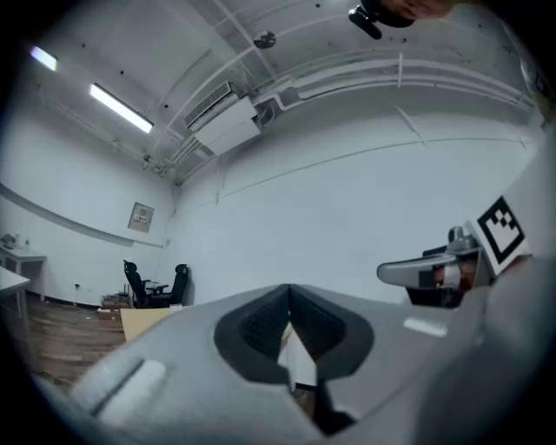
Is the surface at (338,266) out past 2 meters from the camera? No.
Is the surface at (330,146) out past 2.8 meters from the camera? No.
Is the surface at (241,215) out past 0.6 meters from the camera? Yes.
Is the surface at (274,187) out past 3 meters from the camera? No.
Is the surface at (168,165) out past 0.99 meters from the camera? Yes.
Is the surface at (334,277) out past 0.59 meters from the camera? Yes.
